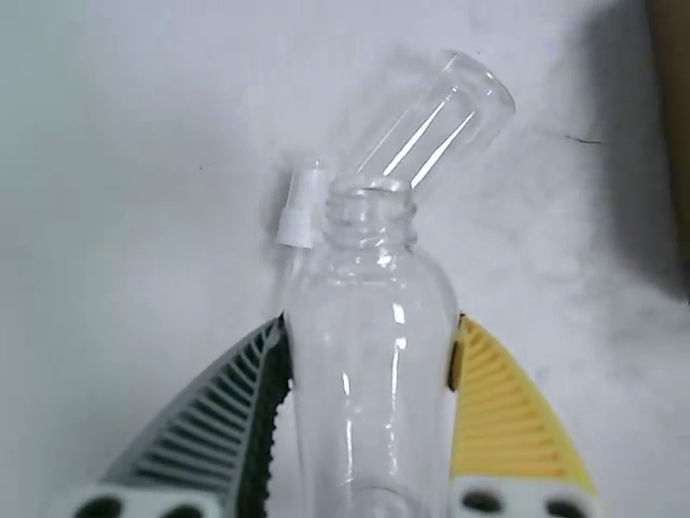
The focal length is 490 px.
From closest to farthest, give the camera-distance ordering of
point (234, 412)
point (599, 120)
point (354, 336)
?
point (234, 412)
point (354, 336)
point (599, 120)

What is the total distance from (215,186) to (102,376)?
0.12 meters

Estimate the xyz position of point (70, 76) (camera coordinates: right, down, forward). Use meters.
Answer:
(-0.151, -0.100, 0.266)

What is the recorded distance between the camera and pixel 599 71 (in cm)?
23.6

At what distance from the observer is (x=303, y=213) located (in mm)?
248

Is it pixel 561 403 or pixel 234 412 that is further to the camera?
pixel 561 403

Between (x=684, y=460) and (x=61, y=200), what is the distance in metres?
0.35

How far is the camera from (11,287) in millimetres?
270

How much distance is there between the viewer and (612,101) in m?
0.23

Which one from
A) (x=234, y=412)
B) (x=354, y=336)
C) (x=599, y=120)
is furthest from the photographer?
(x=599, y=120)

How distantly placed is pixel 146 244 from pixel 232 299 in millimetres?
56

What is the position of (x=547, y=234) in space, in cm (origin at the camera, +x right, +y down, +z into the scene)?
(9.8, -1.2, 23.9)

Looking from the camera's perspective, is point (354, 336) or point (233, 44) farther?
point (233, 44)

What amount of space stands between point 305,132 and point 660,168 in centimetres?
17.4

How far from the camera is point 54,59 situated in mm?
267

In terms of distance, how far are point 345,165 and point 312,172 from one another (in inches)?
0.69

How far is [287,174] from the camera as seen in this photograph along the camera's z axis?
25.3 centimetres

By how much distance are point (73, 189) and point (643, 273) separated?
296 mm

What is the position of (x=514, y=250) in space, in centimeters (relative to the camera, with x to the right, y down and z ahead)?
(8.3, -0.5, 24.1)

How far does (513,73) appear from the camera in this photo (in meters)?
0.24

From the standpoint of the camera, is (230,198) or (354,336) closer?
(354,336)

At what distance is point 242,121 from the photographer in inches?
10.06

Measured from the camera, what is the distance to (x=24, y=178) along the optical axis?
26.9 cm
